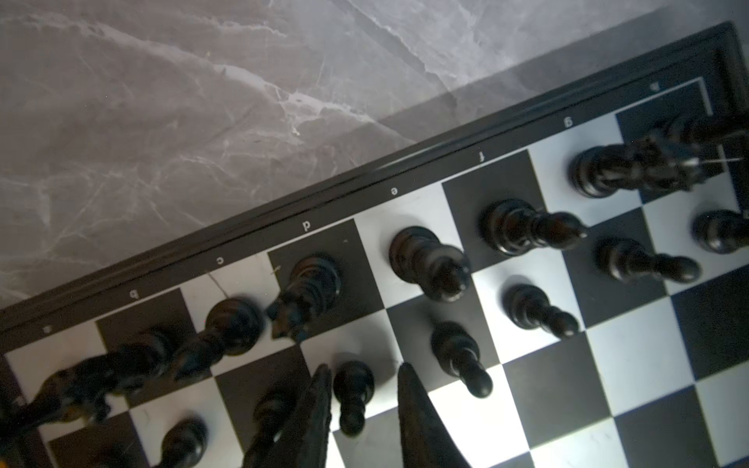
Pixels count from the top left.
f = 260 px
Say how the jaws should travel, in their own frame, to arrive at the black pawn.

left 4 millimeters, down 1 millimeter and back 2 millimeters

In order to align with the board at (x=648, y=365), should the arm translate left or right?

right

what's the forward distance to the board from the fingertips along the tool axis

8 millimeters

